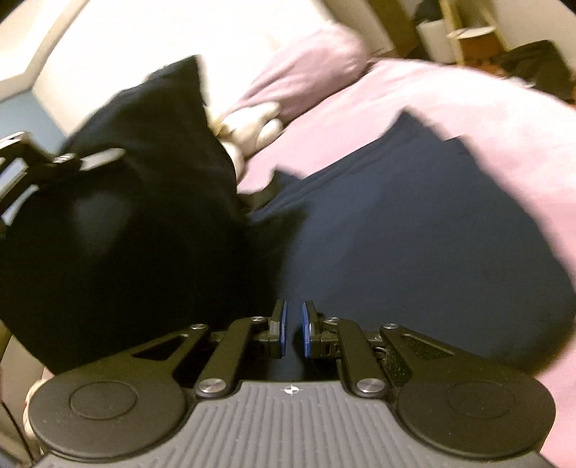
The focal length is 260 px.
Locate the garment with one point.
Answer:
[414,252]

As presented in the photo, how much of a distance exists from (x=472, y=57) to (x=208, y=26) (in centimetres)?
209.4

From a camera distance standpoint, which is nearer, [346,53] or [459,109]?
[459,109]

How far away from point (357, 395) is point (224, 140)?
78.0cm

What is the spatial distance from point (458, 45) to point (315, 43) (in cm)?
145.5

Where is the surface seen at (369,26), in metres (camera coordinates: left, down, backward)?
(-1.105, -3.105, -2.810)

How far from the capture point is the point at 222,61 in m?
1.765

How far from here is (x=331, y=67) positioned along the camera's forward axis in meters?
0.691

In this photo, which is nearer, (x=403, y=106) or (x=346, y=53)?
(x=403, y=106)

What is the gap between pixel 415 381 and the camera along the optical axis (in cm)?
5.3

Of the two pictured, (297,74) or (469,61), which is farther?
(469,61)

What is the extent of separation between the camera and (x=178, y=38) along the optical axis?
1562mm

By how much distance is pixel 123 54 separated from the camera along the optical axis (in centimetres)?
152.3

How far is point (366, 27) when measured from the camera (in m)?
2.819

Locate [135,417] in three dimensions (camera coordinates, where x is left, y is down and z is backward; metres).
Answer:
(0.032, 0.036, -0.038)

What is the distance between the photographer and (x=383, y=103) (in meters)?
0.492

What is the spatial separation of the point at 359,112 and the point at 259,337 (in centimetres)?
56.3

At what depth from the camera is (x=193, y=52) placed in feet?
5.471
